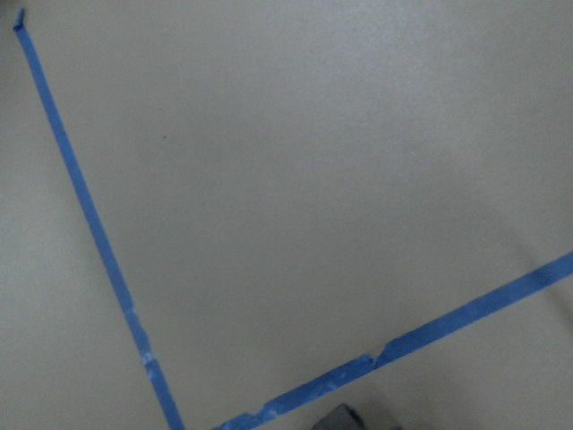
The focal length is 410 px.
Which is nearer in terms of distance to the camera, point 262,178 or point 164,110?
point 262,178

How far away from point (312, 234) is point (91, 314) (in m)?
0.16

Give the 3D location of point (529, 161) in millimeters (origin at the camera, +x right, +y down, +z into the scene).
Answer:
(128, -28, 219)

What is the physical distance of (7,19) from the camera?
33.4 centimetres

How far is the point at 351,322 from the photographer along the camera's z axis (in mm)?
233

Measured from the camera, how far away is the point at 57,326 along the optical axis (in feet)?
0.94

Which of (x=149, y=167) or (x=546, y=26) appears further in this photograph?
(x=149, y=167)

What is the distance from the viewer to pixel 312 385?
0.23m

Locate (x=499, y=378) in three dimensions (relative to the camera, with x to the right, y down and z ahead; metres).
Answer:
(0.107, 0.084, 0.210)

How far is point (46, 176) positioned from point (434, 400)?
0.30m

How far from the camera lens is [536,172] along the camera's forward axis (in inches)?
8.56

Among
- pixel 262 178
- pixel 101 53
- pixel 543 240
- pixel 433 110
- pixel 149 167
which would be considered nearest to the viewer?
pixel 543 240

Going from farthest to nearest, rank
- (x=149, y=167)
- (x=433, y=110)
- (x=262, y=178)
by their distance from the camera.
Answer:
1. (x=149, y=167)
2. (x=262, y=178)
3. (x=433, y=110)

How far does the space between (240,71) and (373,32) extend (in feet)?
0.29

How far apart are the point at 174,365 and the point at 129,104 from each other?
0.590 ft

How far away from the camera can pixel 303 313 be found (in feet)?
0.79

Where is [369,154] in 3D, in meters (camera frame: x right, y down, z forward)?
(0.048, -0.034, 0.241)

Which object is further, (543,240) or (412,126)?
(412,126)

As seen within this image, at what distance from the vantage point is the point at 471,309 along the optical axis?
0.22 m

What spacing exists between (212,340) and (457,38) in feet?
0.75

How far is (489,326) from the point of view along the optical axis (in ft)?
0.70

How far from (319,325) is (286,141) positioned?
112 mm

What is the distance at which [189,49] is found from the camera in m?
0.28
